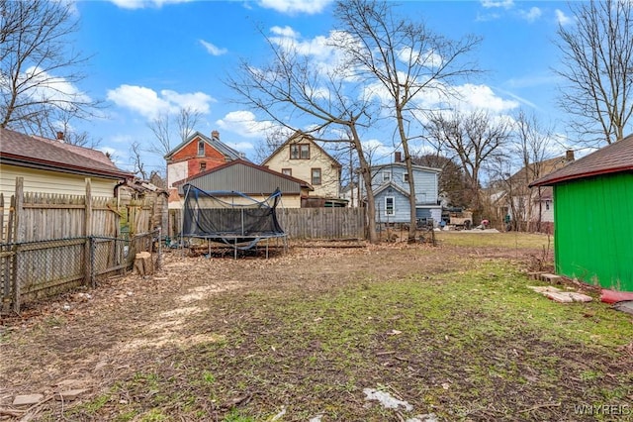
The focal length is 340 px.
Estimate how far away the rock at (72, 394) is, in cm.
255.5
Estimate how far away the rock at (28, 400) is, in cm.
249.8
